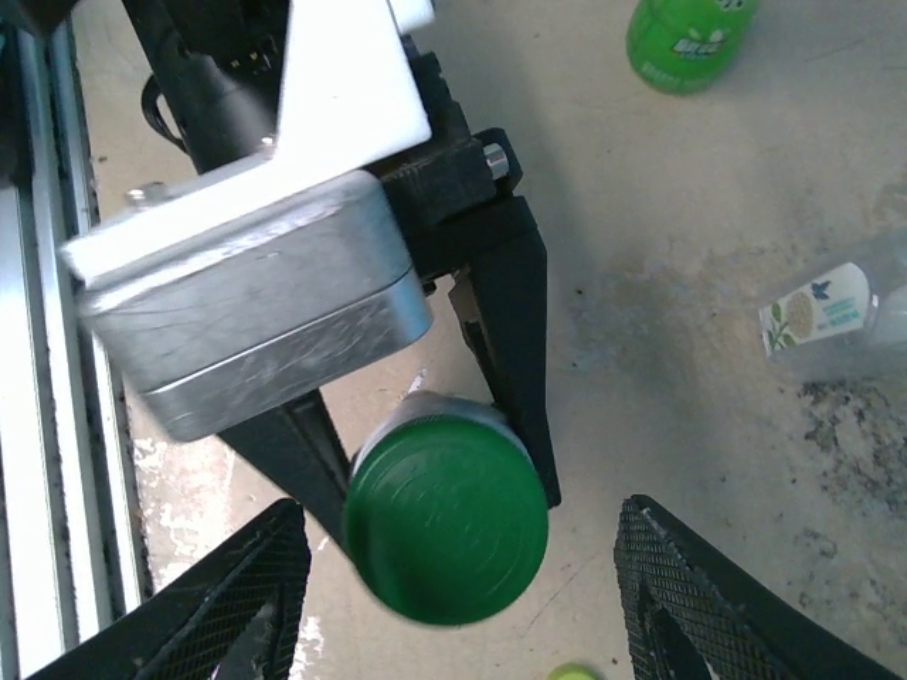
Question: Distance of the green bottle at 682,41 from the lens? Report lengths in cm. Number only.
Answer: 32.3

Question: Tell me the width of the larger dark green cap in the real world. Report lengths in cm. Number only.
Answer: 4.0

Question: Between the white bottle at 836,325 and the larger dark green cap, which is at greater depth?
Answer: white bottle

